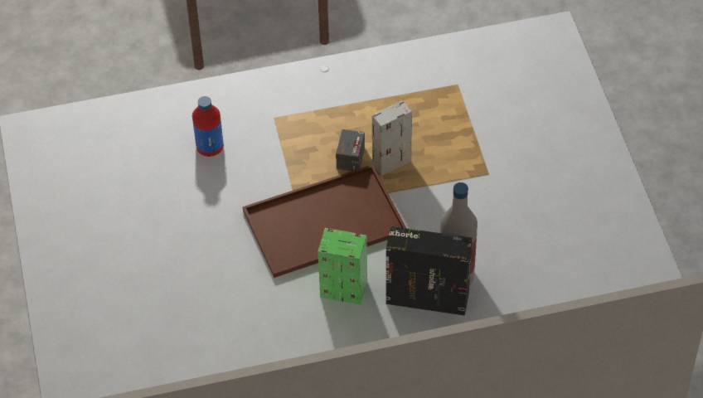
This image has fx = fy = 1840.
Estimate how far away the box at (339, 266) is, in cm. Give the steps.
Real size ~ 9.9 cm
Opposite edges: (318, 266), (366, 266)
Size in the image = 366 - 318 = 48 px
Distance = focal length * real size / size in the image = 1840 * 9.9 / 48 = 379.5 cm
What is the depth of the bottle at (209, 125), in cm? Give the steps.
Real size ~ 6.0 cm
Opposite edges: (193, 127), (220, 124)
Size in the image = sqrt((220 - 193)**2 + (127 - 124)**2) = 27 px
Distance = focal length * real size / size in the image = 1840 * 6.0 / 27 = 408.9 cm
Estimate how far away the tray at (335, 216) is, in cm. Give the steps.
Real size ~ 30.9 cm
Opposite edges: (258, 242), (390, 198)
Size in the image = sqrt((390 - 258)**2 + (242 - 198)**2) = 139 px
Distance = focal length * real size / size in the image = 1840 * 30.9 / 139 = 409.0 cm
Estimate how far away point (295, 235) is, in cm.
399.3
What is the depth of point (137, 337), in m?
3.84
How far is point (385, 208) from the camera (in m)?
4.03
